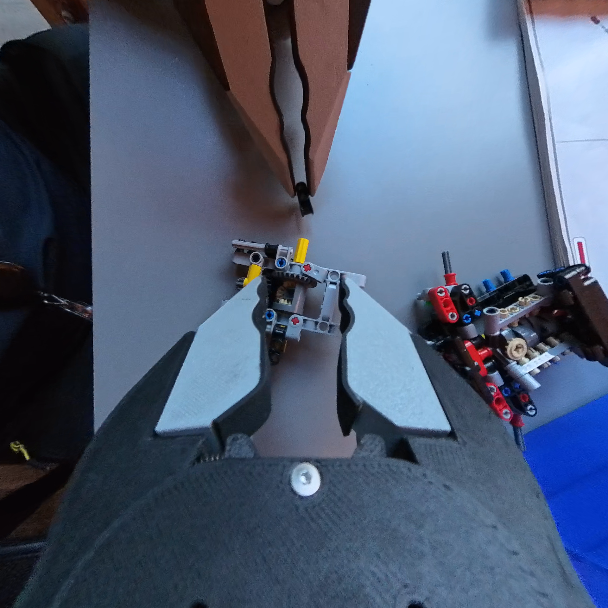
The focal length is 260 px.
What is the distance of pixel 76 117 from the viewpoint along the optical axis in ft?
0.89

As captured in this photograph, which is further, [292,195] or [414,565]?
[292,195]

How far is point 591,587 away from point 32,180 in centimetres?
39.9

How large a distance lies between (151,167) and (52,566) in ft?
0.68

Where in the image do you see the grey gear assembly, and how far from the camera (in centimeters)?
(302, 296), 15.6 centimeters

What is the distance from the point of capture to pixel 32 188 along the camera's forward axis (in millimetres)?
204

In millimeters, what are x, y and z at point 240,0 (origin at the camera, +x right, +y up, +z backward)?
(-27, 131, -110)

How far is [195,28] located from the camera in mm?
115

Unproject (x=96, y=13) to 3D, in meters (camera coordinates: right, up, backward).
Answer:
(-0.152, 0.213, -0.187)

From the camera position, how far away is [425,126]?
0.632ft

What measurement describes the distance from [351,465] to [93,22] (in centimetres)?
31.8

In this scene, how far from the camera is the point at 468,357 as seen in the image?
14.3 cm

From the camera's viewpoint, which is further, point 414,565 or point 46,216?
point 46,216

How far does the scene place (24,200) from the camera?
0.20 meters

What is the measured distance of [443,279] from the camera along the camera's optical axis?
0.18 meters

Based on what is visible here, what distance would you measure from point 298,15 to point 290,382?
0.623 ft

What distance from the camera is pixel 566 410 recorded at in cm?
17.9

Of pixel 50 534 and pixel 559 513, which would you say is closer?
pixel 50 534
